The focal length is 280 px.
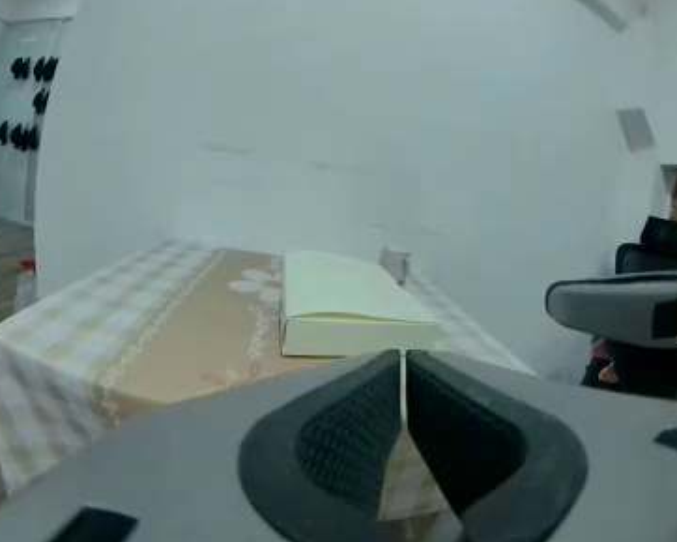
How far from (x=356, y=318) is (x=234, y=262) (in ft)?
1.396

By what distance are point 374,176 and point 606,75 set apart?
1214mm

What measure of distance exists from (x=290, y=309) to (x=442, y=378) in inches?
13.03

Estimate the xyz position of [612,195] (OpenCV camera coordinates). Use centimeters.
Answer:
(123.0, -29.5, 87.8)

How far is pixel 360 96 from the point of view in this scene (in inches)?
27.95

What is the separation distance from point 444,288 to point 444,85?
0.677 m

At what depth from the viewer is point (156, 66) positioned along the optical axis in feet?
2.100

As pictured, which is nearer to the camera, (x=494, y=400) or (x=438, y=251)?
(x=494, y=400)

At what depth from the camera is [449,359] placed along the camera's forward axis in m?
0.105

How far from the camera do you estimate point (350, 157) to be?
0.765 meters

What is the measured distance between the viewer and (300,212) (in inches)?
31.62

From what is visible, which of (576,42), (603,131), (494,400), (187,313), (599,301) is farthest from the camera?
(603,131)

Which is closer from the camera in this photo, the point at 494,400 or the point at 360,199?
the point at 494,400

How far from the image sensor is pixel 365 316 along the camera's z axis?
41.4 centimetres

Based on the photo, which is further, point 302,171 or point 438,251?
point 438,251

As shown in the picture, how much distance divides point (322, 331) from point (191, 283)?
32.5cm

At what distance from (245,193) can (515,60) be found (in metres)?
1.012

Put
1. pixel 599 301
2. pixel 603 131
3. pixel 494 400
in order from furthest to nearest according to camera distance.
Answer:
pixel 603 131 → pixel 599 301 → pixel 494 400

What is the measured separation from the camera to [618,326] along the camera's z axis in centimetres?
10.8

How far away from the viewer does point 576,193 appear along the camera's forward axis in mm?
858

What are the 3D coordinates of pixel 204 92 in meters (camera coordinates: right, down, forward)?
(-0.398, -0.478, 0.679)

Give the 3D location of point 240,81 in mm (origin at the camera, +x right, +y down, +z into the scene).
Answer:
(-297, -512, 676)

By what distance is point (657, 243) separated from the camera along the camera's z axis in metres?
0.730
